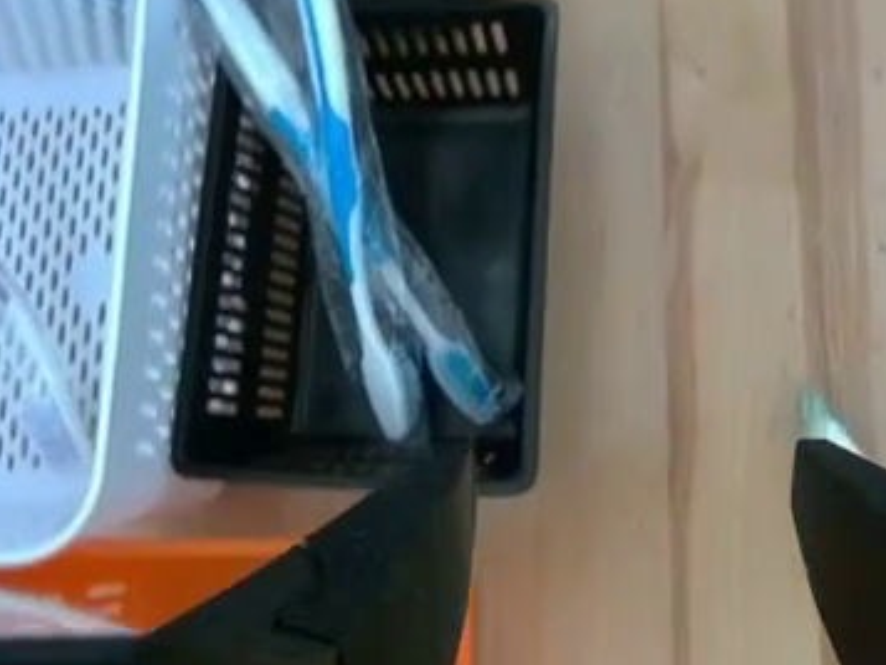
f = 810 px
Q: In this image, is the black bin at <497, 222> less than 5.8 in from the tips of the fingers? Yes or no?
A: No
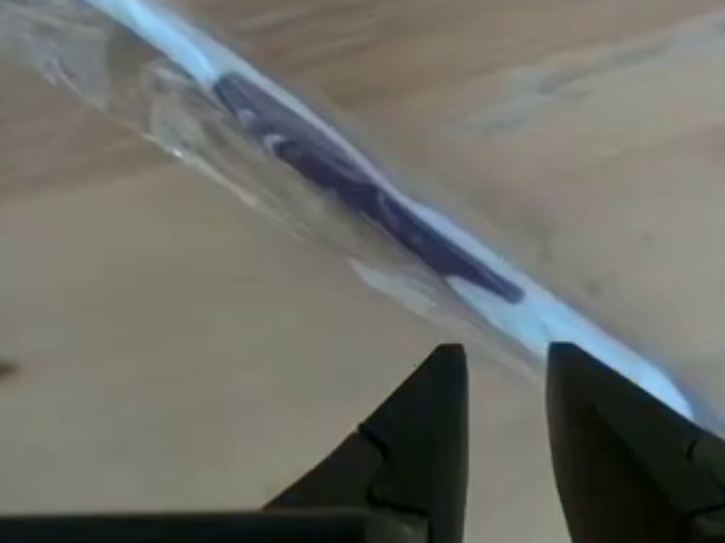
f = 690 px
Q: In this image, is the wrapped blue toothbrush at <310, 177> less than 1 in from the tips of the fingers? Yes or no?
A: No
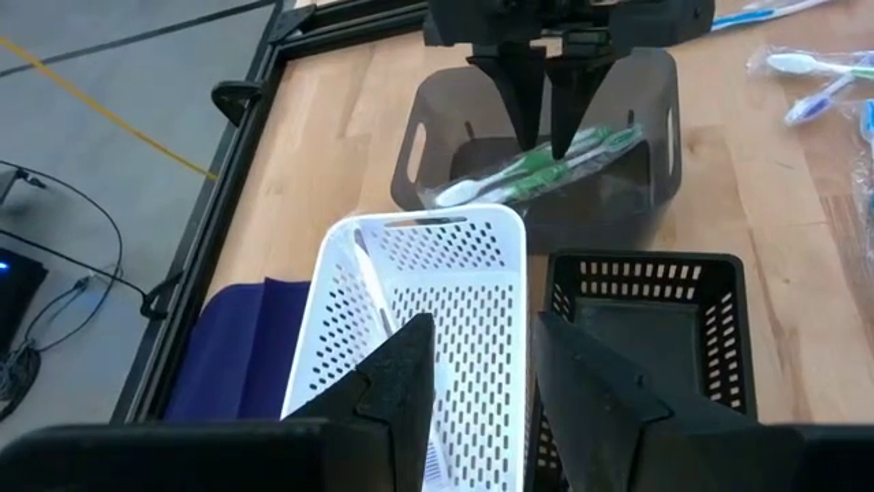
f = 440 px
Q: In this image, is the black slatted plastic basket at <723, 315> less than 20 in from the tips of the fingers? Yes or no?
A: Yes
